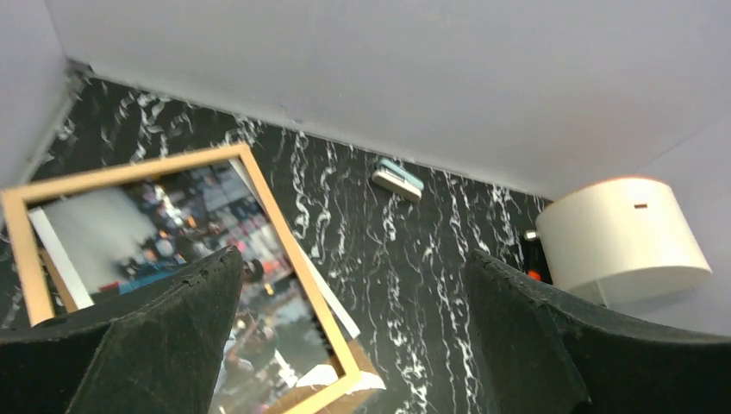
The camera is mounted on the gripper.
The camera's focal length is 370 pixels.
Operator: The surface at (415,382) is how far from the camera (cm)?
Robot: 58.6 cm
Operator: How far is the surface at (40,173) from me, looking through this camera (cm)?
Robot: 52.4 cm
Operator: Determine whether the surface at (608,343) or the surface at (483,373) is closer to the camera.
Robot: the surface at (608,343)
Operator: The surface at (699,267) or the surface at (43,207), which one's closer?
Robot: the surface at (43,207)
Operator: From where this photo was taken, how far away is the surface at (267,271) (cm)?
Robot: 57.9 cm
Operator: Tell me how far it is between the surface at (40,173) and the surface at (43,207). Use cm.
Robot: 5.8 cm
